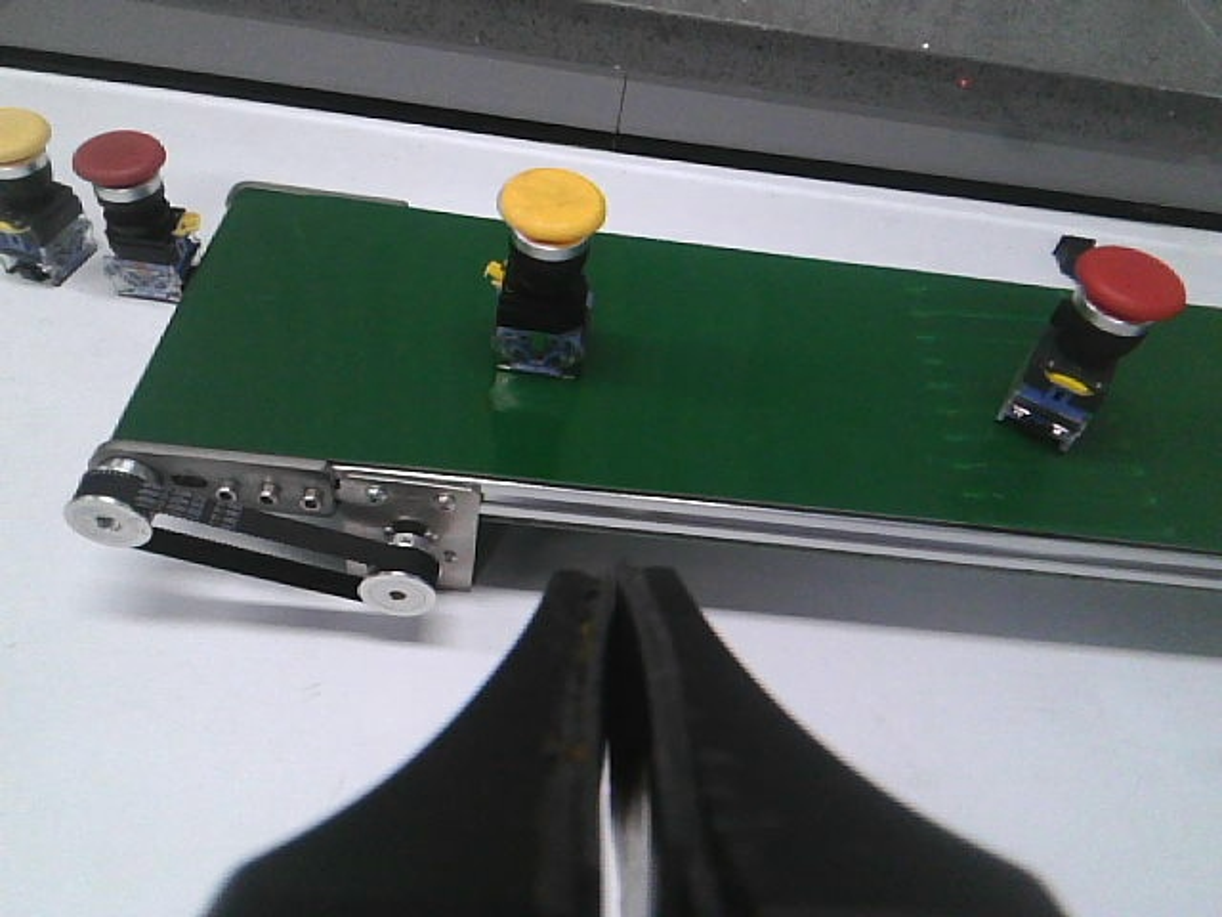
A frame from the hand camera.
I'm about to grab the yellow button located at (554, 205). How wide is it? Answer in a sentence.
Width-wise, the yellow button located at (554, 205) comes in at 37 mm.
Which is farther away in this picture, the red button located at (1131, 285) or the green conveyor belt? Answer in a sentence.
Measured from the camera, the farther of the red button located at (1131, 285) and the green conveyor belt is the green conveyor belt.
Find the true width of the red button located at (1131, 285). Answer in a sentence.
The red button located at (1131, 285) has a width of 36 mm.
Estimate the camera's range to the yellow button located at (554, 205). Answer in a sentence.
Seen from the camera, the yellow button located at (554, 205) lies at a depth of 327 mm.
